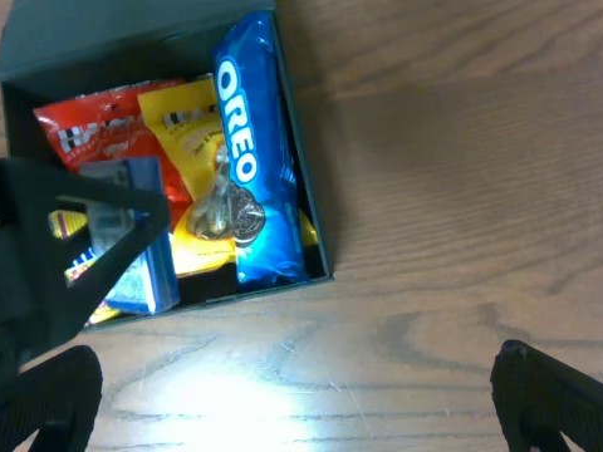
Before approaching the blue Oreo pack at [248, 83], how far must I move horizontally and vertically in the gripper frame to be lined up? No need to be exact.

29 mm to the left, then 46 mm up

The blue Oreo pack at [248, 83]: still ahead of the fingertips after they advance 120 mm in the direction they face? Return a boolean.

True

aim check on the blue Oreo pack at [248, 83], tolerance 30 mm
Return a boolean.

False

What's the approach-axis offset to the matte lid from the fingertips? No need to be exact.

238 mm

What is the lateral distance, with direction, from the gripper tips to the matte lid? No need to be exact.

164 mm to the left

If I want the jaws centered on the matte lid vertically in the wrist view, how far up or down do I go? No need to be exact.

77 mm up

